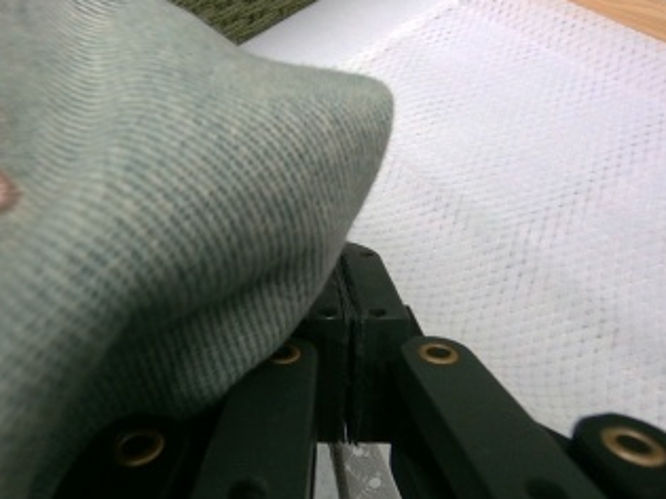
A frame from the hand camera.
Report the depth difference of pixel column 555, row 20 with respect to pixel column 208, row 398.
28.0cm

I'd like the distance from the camera to pixel column 540, row 159.
27.9cm

How far is pixel column 574, row 316 from me, looking through this camera?
22.6cm

Find the depth of pixel column 527, row 161.
27.8cm

